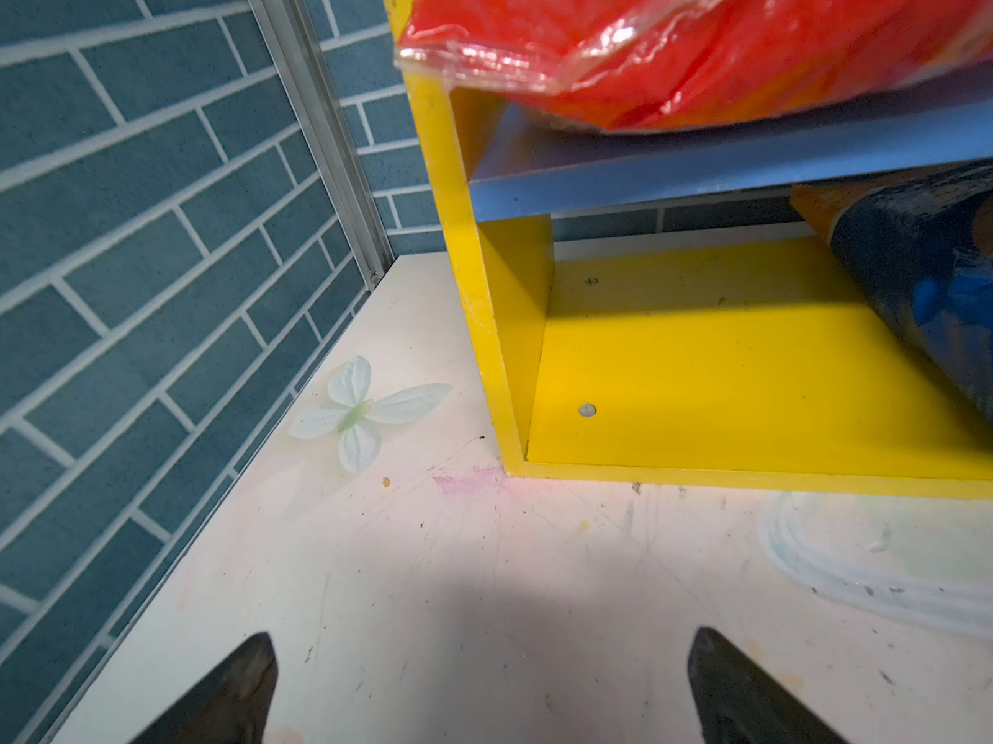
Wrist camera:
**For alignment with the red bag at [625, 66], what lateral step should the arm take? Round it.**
1 inch to the right

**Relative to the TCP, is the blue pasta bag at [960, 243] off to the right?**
Yes

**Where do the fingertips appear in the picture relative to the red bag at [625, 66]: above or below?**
Below

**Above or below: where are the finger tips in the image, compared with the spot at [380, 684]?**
Above

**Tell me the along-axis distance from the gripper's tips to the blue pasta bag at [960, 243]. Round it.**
6 inches

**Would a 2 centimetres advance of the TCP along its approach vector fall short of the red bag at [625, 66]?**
Yes

